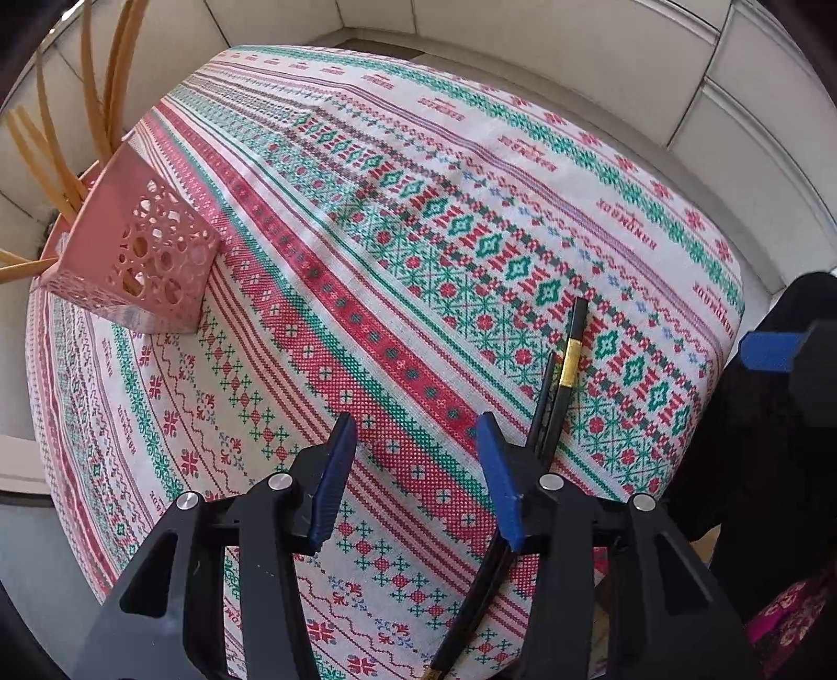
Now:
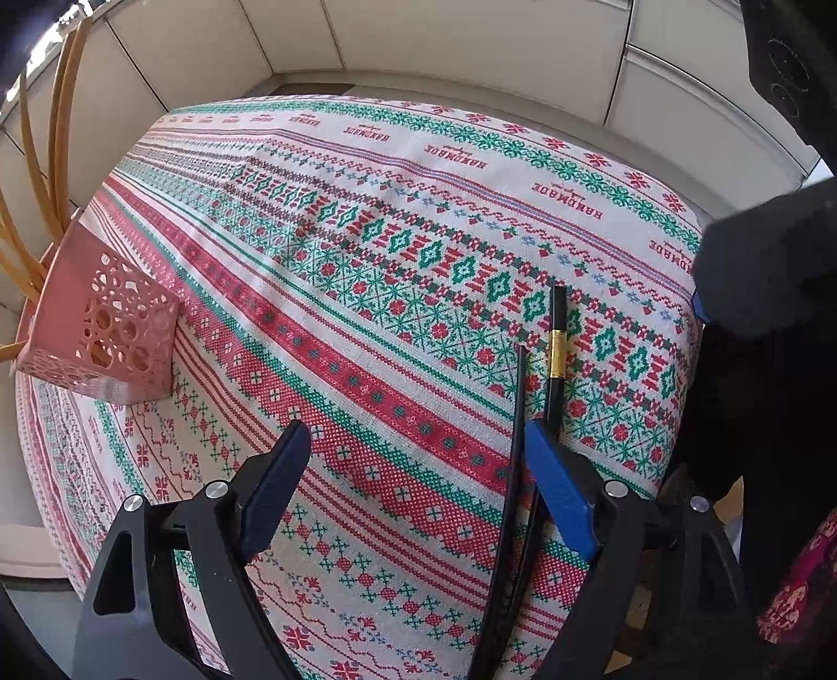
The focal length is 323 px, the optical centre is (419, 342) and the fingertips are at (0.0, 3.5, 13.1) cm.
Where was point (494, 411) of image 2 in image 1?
[520, 411]
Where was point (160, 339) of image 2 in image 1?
[195, 274]
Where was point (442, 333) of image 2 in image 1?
[487, 326]
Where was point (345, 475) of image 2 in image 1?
[365, 444]
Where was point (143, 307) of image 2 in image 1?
[182, 239]
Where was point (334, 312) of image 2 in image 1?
[383, 281]
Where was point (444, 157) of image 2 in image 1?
[517, 151]
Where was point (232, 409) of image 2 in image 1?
[260, 358]
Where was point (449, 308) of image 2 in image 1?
[497, 302]
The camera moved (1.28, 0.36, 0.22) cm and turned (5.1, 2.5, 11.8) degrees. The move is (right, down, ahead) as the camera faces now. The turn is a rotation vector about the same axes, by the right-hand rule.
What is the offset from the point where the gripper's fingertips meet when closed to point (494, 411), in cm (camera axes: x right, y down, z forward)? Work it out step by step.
Same point in image 1: (520, 411)
Lens distortion: too large to triangulate
Estimated depth ≈ 12.3 cm
Right of the camera ≈ 3.0 cm
Down from the camera ≈ 2.7 cm
Offset = (right, down, depth) − fingertips = (3.0, 2.7, 12.3) − (0.0, 3.5, 13.1) = (3.0, -0.8, -0.8) cm
Would closing now pinch that exact spot? maybe
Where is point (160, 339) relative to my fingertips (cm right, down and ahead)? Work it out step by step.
Same point in image 1: (195, 274)
Lens distortion: too large to triangulate
Estimated depth ≈ 14.7 cm
Right of the camera ≈ -15.5 cm
Down from the camera ≈ -0.2 cm
Offset = (right, down, depth) − fingertips = (-15.5, -0.2, 14.7) − (0.0, 3.5, 13.1) = (-15.5, -3.7, 1.6) cm
Would closing now pinch that exact spot? no
